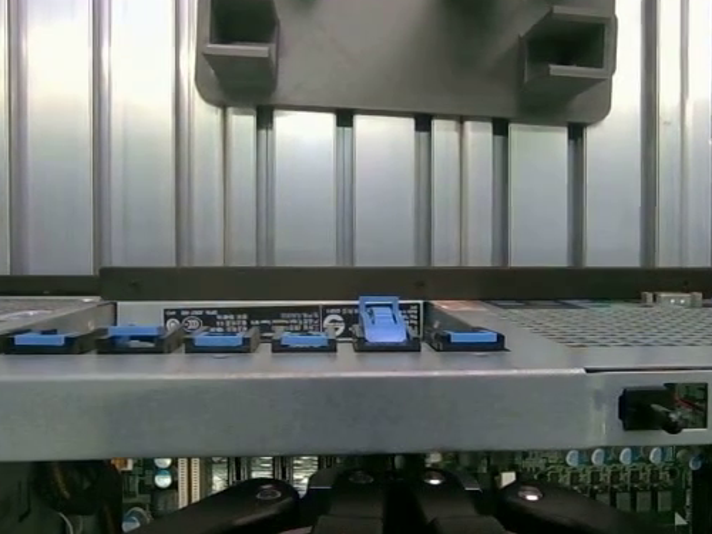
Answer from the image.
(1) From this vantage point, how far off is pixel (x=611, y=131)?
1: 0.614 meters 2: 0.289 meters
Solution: 2
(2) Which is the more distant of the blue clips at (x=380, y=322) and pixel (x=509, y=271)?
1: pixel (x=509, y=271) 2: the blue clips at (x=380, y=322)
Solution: 1
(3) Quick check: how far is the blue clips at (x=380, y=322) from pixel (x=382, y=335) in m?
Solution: 0.007 meters
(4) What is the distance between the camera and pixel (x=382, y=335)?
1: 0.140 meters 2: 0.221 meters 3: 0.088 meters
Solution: 1
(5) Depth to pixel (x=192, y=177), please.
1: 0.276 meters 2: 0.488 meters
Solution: 1
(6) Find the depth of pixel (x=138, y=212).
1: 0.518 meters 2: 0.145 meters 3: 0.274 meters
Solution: 3
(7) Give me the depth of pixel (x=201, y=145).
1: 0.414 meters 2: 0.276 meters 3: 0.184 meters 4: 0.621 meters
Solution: 2
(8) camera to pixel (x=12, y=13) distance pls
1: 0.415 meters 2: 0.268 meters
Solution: 2
